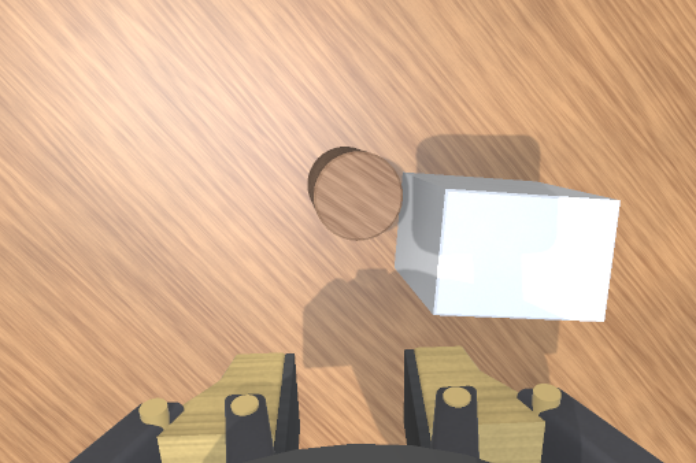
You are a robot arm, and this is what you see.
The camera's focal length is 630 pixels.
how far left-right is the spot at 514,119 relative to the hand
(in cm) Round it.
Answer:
8 to the right
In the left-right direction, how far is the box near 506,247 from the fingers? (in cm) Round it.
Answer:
6 to the right
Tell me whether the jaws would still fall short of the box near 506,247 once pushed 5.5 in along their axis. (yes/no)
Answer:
No.
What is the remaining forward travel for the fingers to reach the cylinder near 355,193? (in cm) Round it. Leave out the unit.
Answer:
12
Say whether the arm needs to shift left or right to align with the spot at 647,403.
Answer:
right
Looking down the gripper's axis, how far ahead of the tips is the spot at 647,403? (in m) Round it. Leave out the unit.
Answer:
0.15
